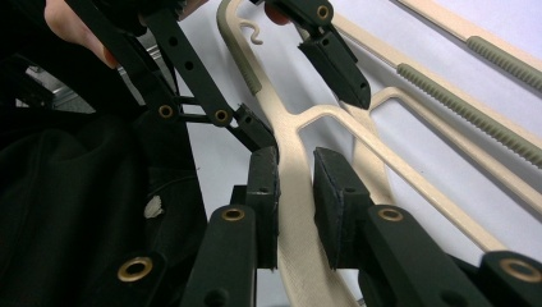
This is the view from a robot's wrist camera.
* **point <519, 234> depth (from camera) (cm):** 11.3
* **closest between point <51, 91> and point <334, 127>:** point <334, 127>
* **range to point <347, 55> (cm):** 13.1
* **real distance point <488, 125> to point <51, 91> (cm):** 144.0
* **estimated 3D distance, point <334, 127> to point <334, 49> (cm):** 4.1
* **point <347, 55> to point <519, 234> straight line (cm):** 10.5
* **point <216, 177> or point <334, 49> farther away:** point <216, 177>
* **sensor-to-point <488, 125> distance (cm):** 11.5
